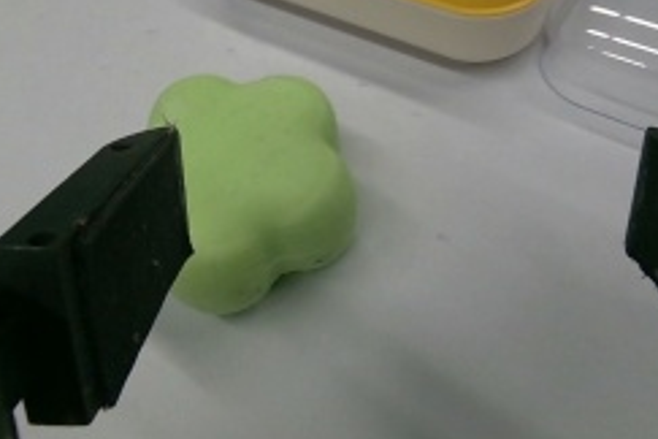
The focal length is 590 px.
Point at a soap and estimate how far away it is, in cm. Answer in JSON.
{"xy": [258, 185], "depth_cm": 13.9}
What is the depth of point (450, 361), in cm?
14.2
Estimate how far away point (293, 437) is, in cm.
13.5
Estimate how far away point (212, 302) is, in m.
0.140
